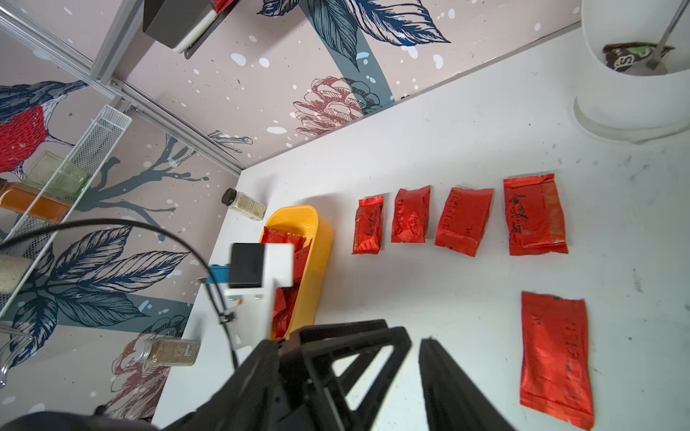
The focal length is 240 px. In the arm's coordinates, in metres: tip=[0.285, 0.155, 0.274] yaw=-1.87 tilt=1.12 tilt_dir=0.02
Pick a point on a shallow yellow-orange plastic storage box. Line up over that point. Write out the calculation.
Shallow yellow-orange plastic storage box: pixel (298, 220)
Spot straight below the gripper: (470, 370)
Gap right in the image ≈ -0.277 m
Gap up in the image ≈ 0.259 m
Image right, in the arm's axes = (cos(yaw), sin(yaw)) = (cos(-1.87), sin(-1.87)) = (-0.295, -0.956)
Image up, in the arm's axes = (-sin(yaw), cos(yaw)) = (0.956, -0.295)
Move = gap right * image right + gap up * image up = -0.277 * (-0.295, -0.956) + 0.259 * (0.956, -0.295) = (0.329, 0.188) m
Goal = tip + move = (0.285, 0.155) + (0.329, 0.188) = (0.614, 0.343) m
Length of the move = sqrt(0.329^2 + 0.188^2) = 0.379 m
Lined up to begin with (within 0.02 m)? 0.379 >= 0.02, so no
